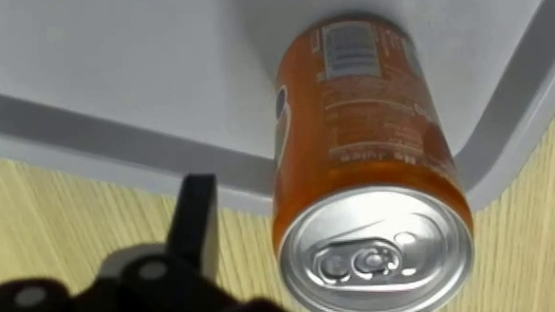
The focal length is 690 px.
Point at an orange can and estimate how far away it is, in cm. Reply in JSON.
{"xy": [359, 119], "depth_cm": 20.5}
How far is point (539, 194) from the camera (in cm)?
31.4
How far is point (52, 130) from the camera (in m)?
0.286
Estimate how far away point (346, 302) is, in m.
0.200
